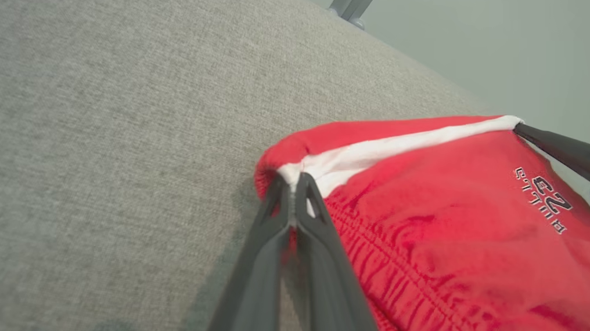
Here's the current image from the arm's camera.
The spot at <52, 61> is at a depth of 10.6 centimetres.
The spot at <26, 217> sits 8.0 centimetres from the camera.
The straight-line distance between the spot at <52, 61> and the spot at <422, 104> is 23.5 centimetres.
The spot at <182, 214> and the spot at <472, 173> sit about 19.8 centimetres from each other.
distance from the spot at <245, 195> to the spot at <562, 79> is roughly 88.3 centimetres
